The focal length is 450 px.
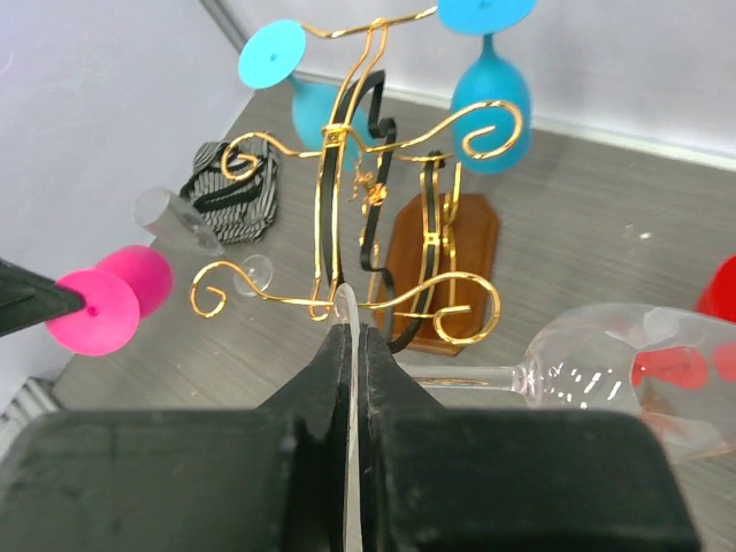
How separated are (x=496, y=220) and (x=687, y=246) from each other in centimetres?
20.5

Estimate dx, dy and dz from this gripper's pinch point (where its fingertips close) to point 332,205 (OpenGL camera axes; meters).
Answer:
(-0.019, 0.072, -0.175)

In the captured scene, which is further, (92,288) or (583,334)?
(92,288)

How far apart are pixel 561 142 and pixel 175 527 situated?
2.127 feet

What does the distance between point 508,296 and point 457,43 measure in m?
0.336

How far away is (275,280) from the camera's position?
673 mm

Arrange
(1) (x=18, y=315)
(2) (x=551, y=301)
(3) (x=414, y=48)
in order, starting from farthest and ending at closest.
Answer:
(3) (x=414, y=48) → (2) (x=551, y=301) → (1) (x=18, y=315)

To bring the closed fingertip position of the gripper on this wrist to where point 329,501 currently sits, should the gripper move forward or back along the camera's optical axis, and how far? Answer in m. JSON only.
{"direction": "back", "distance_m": 0.090}

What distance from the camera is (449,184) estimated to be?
0.624 meters

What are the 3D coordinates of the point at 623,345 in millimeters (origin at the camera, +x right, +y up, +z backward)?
(102, -25, -175)

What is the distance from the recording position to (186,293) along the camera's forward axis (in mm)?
731

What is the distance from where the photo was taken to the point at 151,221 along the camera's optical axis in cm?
50.4

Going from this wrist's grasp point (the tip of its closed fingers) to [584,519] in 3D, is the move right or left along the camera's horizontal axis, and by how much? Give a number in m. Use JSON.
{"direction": "right", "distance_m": 0.017}

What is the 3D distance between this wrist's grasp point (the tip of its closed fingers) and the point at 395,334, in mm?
413

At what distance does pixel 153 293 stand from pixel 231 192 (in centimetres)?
33.7

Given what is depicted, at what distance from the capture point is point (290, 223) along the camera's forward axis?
0.704m

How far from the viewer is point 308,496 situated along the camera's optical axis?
0.175 feet

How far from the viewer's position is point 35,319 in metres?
0.366

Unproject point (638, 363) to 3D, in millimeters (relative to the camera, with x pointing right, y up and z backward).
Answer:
(106, -32, -172)

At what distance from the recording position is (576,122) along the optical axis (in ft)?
1.919

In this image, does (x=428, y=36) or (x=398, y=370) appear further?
(x=428, y=36)

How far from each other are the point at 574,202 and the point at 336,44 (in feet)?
1.477

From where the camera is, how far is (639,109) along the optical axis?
1.710ft

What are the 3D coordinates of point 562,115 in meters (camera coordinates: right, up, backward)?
(0.265, 0.218, -0.590)

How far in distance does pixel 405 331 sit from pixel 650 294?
0.265 metres

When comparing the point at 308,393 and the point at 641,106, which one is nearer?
the point at 308,393

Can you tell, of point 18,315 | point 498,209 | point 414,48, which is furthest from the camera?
point 414,48
